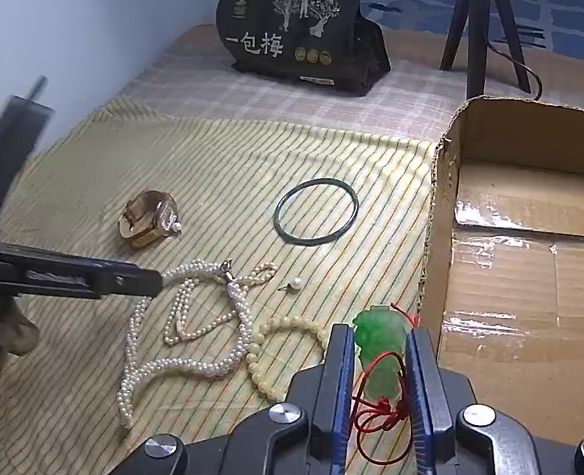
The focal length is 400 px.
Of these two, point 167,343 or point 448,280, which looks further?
point 167,343

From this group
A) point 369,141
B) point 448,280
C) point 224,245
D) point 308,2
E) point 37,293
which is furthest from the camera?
point 308,2

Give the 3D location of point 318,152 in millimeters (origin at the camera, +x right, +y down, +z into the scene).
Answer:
(24, -80, 377)

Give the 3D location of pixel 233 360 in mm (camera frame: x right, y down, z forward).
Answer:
(-41, 81, 261)

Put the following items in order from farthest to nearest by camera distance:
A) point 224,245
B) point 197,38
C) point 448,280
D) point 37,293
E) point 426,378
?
point 197,38, point 224,245, point 448,280, point 37,293, point 426,378

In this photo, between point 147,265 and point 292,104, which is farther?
point 292,104

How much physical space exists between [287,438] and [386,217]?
9.96 inches

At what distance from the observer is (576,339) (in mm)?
199

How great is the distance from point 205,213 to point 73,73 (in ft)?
1.275

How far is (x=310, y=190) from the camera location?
13.67 inches

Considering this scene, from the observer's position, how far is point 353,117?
40.5 centimetres

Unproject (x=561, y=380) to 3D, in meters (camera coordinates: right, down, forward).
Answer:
(0.153, 0.086, 0.187)

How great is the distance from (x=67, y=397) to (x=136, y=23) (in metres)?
0.579

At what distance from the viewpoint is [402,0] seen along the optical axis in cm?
64.7

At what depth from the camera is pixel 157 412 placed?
251 mm

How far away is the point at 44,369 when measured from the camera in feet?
0.969

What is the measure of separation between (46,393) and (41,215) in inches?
9.38

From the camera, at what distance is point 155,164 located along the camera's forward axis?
16.89 inches

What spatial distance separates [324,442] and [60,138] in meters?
0.616

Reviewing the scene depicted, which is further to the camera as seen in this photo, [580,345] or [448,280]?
[448,280]

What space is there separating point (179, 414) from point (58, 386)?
0.421ft

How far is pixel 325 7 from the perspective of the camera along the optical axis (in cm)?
39.0

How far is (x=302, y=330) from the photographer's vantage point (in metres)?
0.264
